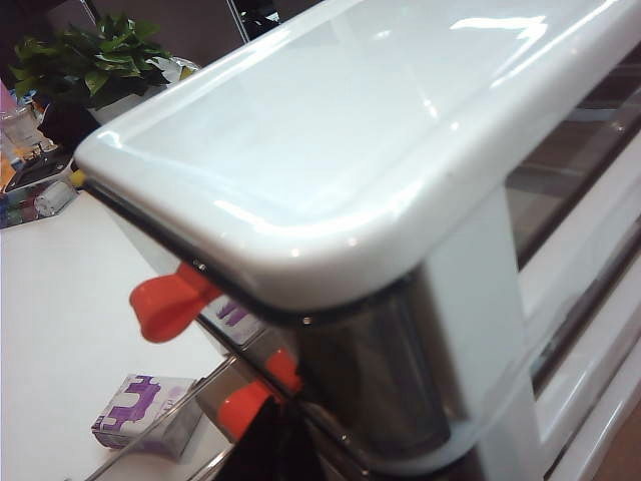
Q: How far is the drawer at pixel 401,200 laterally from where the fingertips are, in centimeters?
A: right 1.9 cm
